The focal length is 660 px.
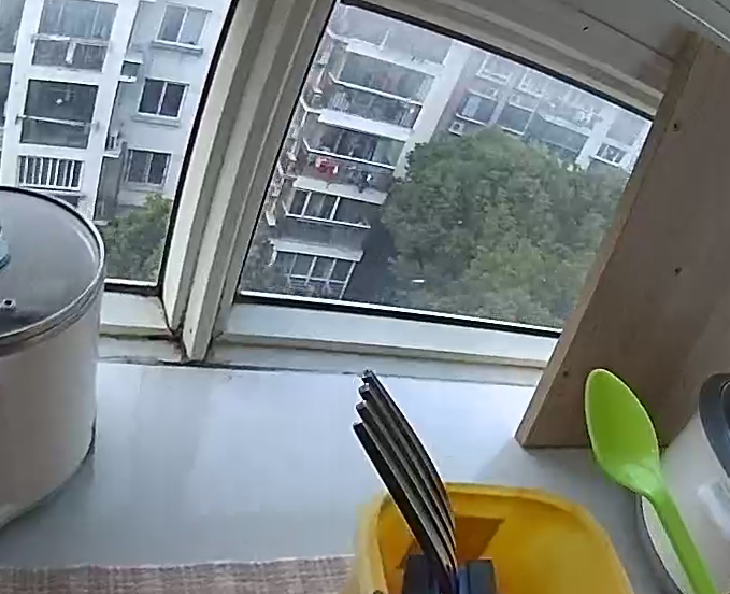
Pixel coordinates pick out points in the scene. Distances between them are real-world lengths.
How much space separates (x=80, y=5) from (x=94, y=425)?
0.302 metres

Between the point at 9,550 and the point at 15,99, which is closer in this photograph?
the point at 9,550

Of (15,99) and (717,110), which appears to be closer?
(15,99)

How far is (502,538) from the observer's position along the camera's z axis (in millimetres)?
361

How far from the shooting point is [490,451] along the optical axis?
0.593 meters

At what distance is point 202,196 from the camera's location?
49.8cm

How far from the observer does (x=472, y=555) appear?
1.193 ft

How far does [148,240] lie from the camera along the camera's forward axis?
1.823ft

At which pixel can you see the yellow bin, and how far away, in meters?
(548, 547), 0.355 meters

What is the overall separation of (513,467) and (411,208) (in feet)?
0.846

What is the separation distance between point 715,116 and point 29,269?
533mm

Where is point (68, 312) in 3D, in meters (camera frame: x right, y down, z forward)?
(-0.160, 0.003, 0.333)

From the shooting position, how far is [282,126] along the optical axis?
1.582ft

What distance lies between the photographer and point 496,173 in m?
0.615

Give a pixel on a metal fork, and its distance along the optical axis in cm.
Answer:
(403,461), 11.6 cm

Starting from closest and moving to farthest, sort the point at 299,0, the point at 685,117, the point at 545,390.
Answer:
the point at 299,0, the point at 685,117, the point at 545,390

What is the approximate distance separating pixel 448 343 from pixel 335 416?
17.0 centimetres

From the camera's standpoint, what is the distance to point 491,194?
62.8 cm

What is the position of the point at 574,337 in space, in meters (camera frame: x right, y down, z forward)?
(0.185, 0.033, 0.567)
